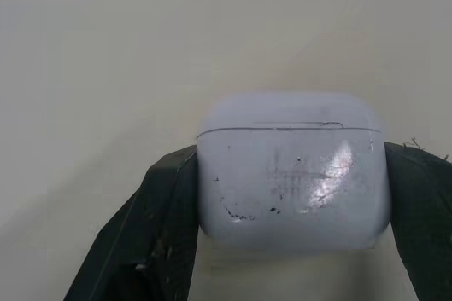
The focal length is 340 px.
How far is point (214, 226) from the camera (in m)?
0.081
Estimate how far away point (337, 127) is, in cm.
8.6
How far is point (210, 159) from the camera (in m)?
0.085
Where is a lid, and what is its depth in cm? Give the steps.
Position in the image: (267, 109)
Edges: (209, 113), (371, 110)
Size in pixels = √((371 − 209)² + (113 − 110)²) = 162 px
Actual size ≈ 4.5 cm
Depth = focal length × actual size / size in pixels = 340 × 4.5 / 162 = 9.4 cm
